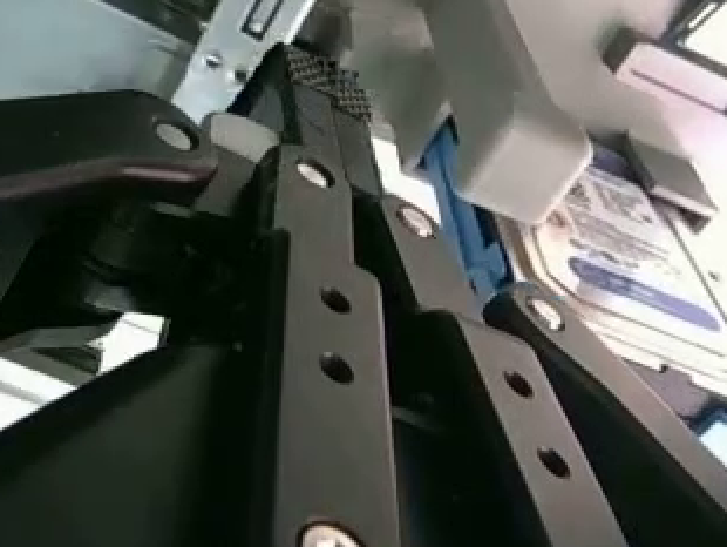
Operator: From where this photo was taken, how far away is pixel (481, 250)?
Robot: Around 30.0 cm.
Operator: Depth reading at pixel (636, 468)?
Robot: 10.7 cm or so.
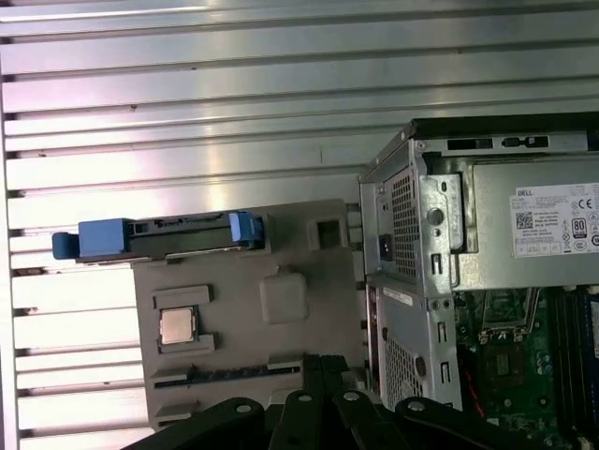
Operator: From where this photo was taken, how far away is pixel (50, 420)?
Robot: Around 36.7 cm.
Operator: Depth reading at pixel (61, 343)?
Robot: 37.1 cm or so.
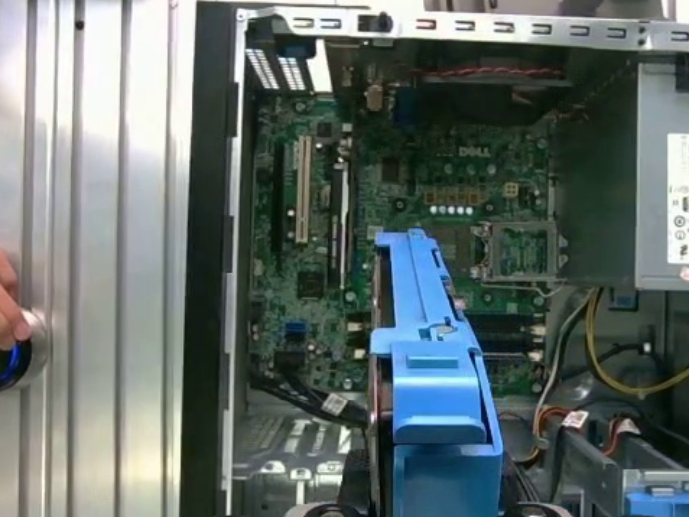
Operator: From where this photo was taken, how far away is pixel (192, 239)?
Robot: Around 31.9 cm.
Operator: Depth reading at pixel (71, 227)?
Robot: 50.4 cm or so.
